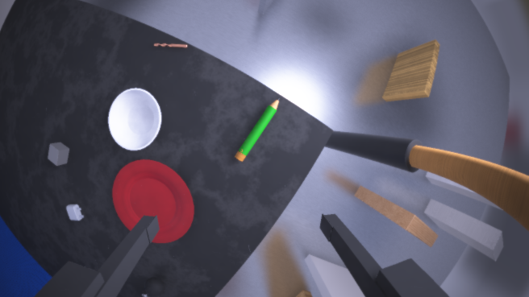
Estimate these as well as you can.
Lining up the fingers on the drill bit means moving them 141 mm to the left and 207 mm up.
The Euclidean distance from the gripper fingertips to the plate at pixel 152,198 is 373 mm.
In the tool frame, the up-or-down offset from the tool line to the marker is 23 mm up.
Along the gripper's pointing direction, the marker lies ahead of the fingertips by 291 mm.
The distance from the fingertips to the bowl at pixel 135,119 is 382 mm.
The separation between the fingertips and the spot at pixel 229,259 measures 406 mm.
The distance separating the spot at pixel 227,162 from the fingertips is 309 mm.
